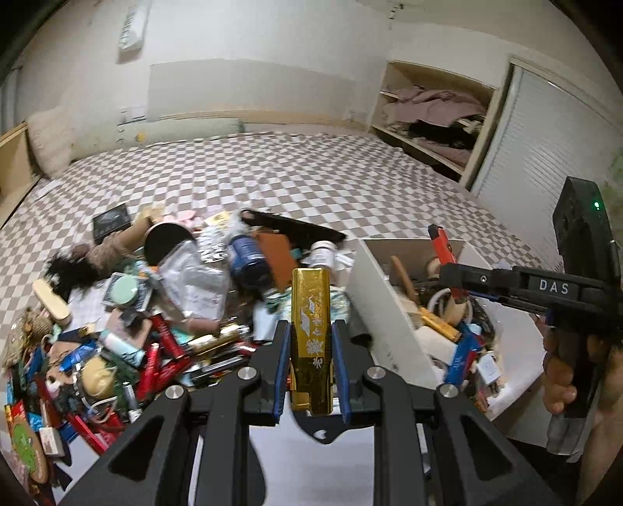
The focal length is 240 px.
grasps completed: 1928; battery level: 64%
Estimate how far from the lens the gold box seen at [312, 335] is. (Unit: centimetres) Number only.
11.7
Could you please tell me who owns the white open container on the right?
The photo can't show who owns the white container.
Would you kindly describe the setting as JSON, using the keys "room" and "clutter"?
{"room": "bedroom", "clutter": "a pile of small mixed items"}
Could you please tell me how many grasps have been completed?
1928 grasps have been completed.
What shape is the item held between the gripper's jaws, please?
A long rectangular shape
